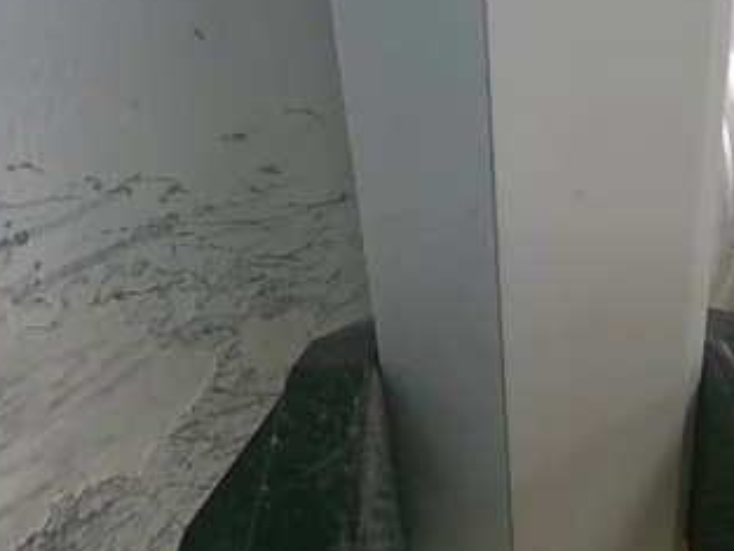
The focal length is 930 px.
The range from the camera to point (556, 512) is 3 inches.
Between point (711, 214) and point (111, 48), the one lying at greater depth is point (111, 48).
The Euclidean distance from point (111, 48) to point (636, 345) measures 3 inches.
A straight line from point (481, 71) to point (711, 214) would be 1 inch long.
Point (615, 402) has a depth from the camera of 3 inches.
The vector from point (556, 512) to point (493, 216) has a length of 1 inch.
Point (636, 345) has a depth from the camera of 3 inches.
